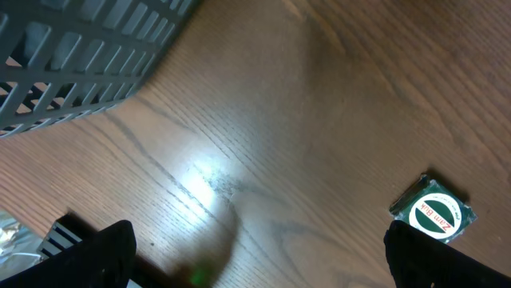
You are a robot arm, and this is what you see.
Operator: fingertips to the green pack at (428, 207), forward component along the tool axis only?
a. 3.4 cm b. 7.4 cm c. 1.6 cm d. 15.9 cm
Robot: d. 15.9 cm
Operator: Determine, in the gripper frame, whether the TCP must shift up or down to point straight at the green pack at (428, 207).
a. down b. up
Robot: a. down
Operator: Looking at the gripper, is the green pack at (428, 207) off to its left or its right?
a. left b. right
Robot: b. right
